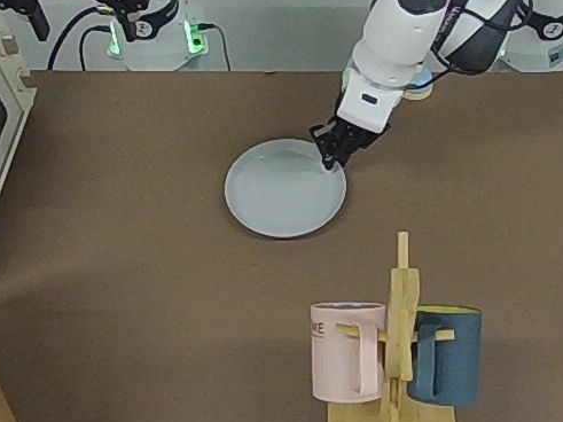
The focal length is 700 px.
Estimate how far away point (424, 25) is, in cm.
84.3
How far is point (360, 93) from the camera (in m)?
0.92
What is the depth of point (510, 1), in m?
0.91
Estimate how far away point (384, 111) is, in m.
0.92
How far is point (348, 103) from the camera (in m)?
0.91
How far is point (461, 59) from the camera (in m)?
0.94
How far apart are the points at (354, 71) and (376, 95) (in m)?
0.04
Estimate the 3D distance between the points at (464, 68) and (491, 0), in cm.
9.3
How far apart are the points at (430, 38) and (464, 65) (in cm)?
9.4
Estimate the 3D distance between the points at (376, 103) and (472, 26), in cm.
15.9
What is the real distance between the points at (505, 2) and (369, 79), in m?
0.20
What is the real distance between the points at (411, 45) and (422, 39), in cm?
1.6
